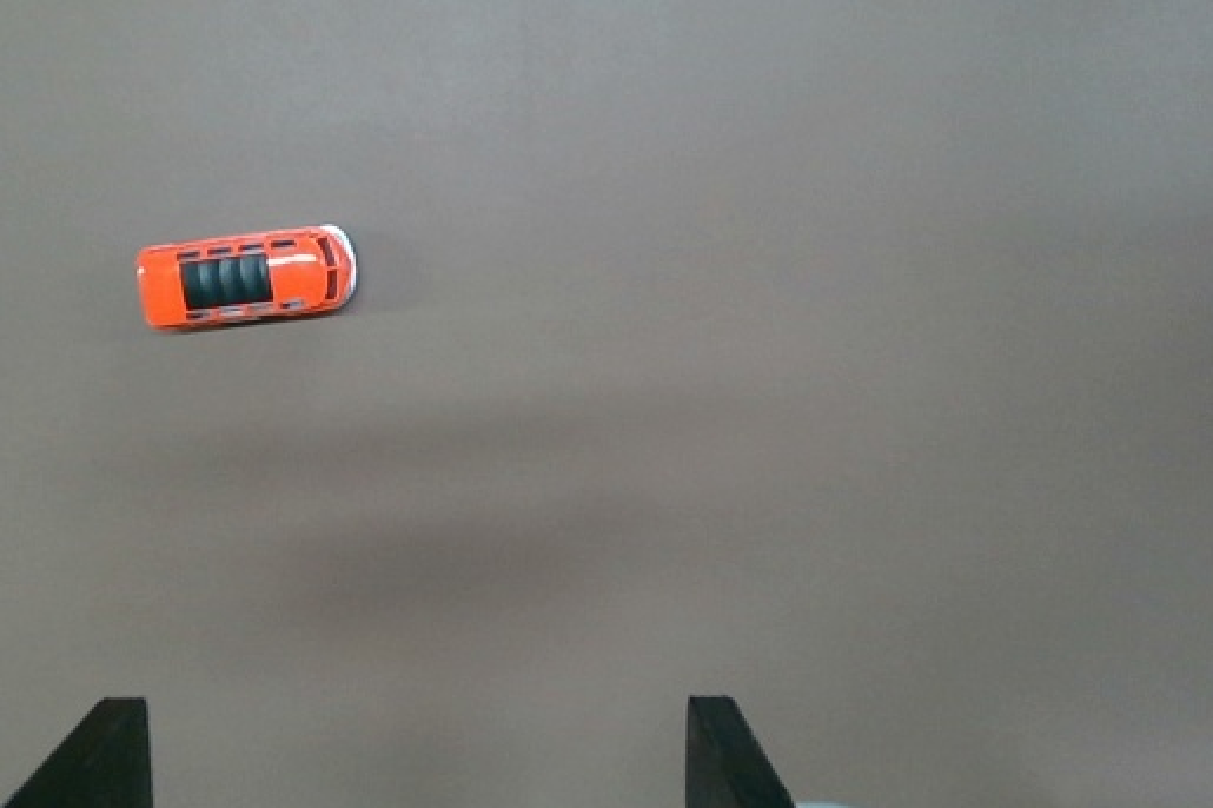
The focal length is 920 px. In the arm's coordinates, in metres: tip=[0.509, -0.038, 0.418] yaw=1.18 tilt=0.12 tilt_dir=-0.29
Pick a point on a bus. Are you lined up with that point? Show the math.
Bus: pixel (246, 279)
Spot straight below the gripper: (453, 329)
Error right in the image ≈ -0.116 m
Error up in the image ≈ 0.041 m
Image right, in the arm's axes = (cos(yaw), sin(yaw)) = (cos(1.18), sin(1.18)) = (0.381, 0.925)
Image up, in the arm's axes = (-sin(yaw), cos(yaw)) = (-0.925, 0.381)
Move = error right × image right + error up × image up = -0.116 × (0.381, 0.925) + 0.041 × (-0.925, 0.381) = (-0.082, -0.092) m
New position = tip + move = (0.509, -0.038) + (-0.082, -0.092) = (0.427, -0.130) m
Distance to move = √((-0.082)² + (-0.092)²) = 0.123 m
Lined up (within 0.02 m)? 0.123 ≥ 0.02, so no
